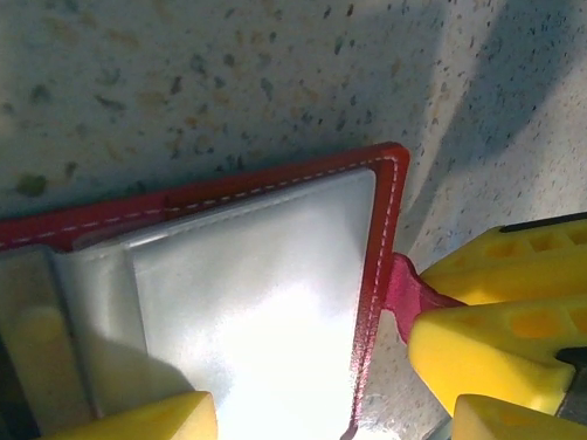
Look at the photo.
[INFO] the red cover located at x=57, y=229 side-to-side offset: left 38 mm
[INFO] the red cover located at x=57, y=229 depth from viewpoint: 63 mm
